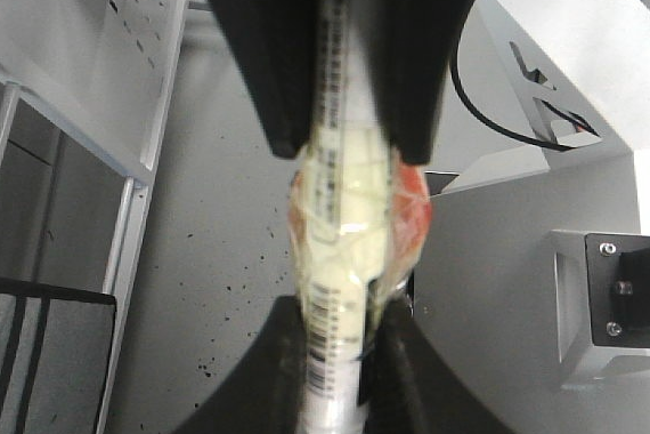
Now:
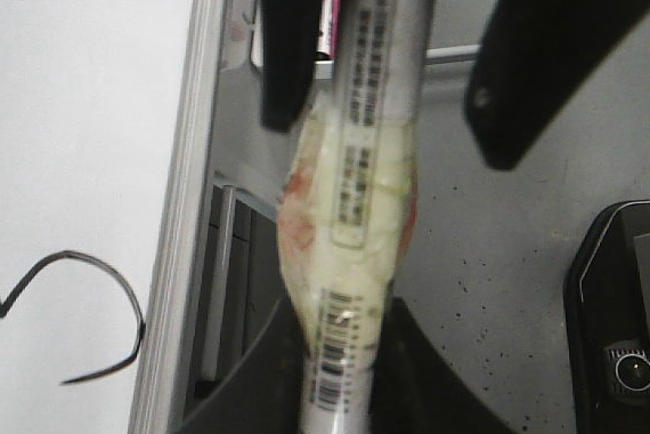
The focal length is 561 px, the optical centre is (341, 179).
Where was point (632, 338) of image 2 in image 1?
hidden
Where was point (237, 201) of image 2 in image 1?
[22, 101]
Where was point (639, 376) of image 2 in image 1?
hidden
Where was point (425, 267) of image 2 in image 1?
[240, 212]
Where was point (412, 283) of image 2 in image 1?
[225, 226]
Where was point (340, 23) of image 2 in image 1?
moved
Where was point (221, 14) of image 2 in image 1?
out of view
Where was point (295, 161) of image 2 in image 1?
moved
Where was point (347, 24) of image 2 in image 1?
moved
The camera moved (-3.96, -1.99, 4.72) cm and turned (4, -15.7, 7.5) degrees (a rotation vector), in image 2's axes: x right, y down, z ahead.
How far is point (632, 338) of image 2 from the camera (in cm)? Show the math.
Match in image 1: hidden, so can't triangulate
Depth ≈ 81.3 cm
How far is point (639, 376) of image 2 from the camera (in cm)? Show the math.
Match in image 1: hidden, so can't triangulate
Depth ≈ 75.9 cm
